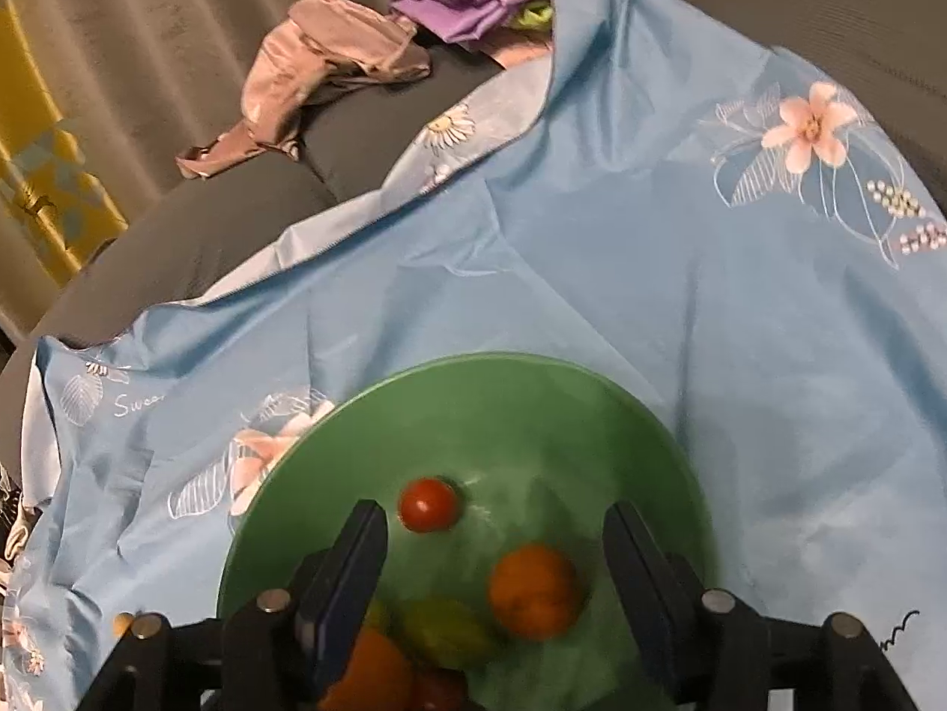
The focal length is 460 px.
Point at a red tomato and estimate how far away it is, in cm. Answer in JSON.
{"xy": [428, 505], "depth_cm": 23.1}
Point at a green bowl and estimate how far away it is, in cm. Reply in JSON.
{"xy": [540, 443], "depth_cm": 22.4}
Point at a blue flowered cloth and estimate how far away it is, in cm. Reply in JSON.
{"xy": [665, 206], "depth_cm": 39.4}
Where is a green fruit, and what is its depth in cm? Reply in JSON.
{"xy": [440, 630], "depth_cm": 17.5}
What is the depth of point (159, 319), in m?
0.448
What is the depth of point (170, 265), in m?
0.464
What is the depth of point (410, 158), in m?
0.455
